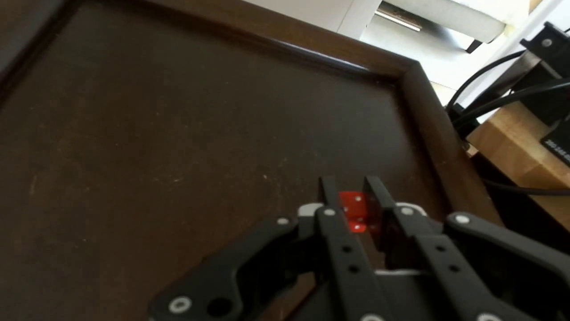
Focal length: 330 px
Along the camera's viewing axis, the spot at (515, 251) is 10 cm out.
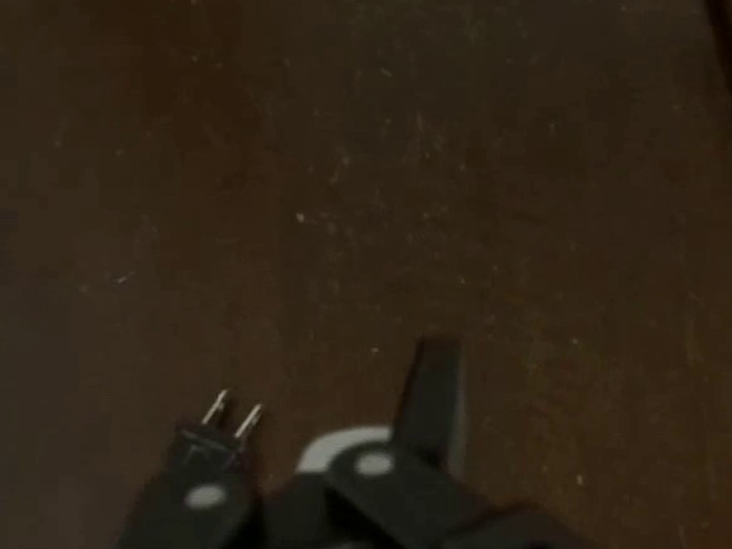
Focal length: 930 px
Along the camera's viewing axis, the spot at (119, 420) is 34 cm out.
